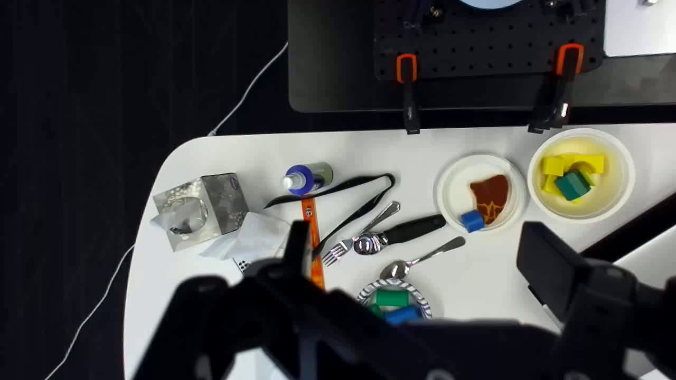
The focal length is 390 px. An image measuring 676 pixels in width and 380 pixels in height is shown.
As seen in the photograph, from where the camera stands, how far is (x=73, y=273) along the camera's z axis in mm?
2122

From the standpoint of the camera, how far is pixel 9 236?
7.254 feet

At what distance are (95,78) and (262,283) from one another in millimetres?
2316

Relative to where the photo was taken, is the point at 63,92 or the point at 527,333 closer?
the point at 527,333

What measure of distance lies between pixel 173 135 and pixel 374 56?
149.5cm

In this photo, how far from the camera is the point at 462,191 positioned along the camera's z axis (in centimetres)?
67.8

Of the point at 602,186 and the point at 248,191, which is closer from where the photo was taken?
the point at 602,186

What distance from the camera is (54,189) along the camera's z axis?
6.899ft

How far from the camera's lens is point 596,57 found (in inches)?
23.44

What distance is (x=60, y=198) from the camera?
2.098 meters

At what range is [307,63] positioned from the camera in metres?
0.728

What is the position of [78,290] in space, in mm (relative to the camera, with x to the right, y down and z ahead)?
(-1439, 542, 2121)

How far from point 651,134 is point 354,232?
51.3 cm

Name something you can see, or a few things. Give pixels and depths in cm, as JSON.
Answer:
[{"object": "laptop", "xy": [654, 255], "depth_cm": 59.2}, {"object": "white plate", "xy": [449, 185], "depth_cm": 68.1}]

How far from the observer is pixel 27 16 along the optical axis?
2051 mm

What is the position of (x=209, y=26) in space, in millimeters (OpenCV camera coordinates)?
(-613, -763, 1797)

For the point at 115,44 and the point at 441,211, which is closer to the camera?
the point at 441,211

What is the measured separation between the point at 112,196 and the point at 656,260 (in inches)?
86.40
